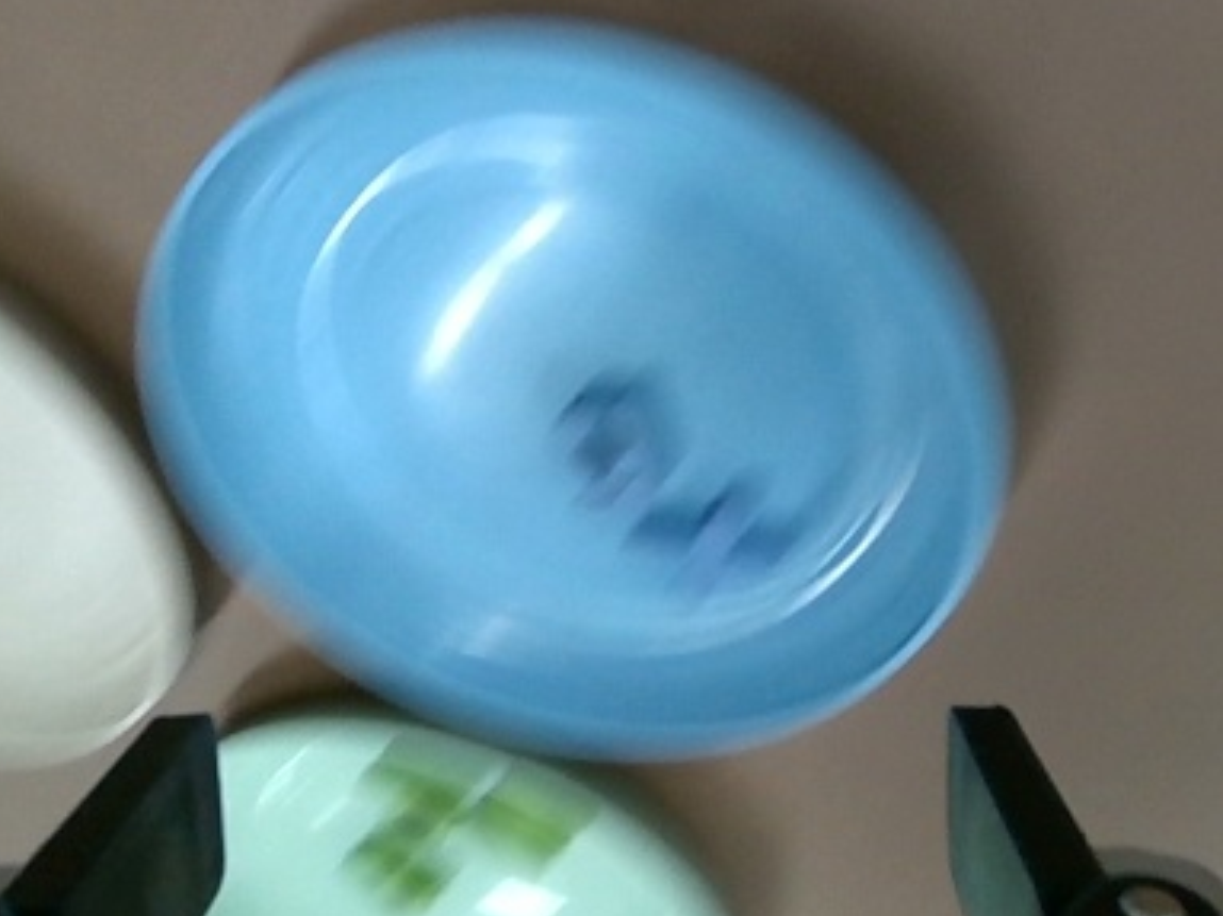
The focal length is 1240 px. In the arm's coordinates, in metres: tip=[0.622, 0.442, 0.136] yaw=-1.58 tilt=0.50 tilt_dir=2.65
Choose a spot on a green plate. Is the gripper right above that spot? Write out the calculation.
Green plate: pixel (426, 885)
Where the gripper would land: (762, 237)
Offset right in the image ≈ -0.106 m
Offset up in the image ≈ -0.261 m
Image right, in the arm's axes = (cos(yaw), sin(yaw)) = (cos(-1.58), sin(-1.58)) = (-0.009, -1.000)
Image up, in the arm's axes = (-sin(yaw), cos(yaw)) = (1.000, -0.009)
Move = offset right × image right + offset up × image up = -0.106 × (-0.009, -1.000) + (-0.261) × (1.000, -0.009) = (-0.260, 0.108) m
New position = tip + move = (0.622, 0.442) + (-0.260, 0.108) = (0.362, 0.550) m
Distance to move = √((-0.260)² + 0.108²) = 0.282 m
Lined up (within 0.02 m)? 0.282 ≥ 0.02, so no
